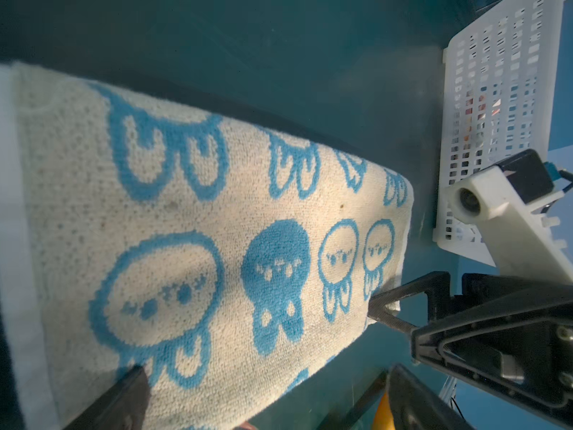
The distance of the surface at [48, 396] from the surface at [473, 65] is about 463 mm.
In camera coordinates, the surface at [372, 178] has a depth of 189 mm.
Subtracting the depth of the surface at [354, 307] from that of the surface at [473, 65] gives 135 mm.
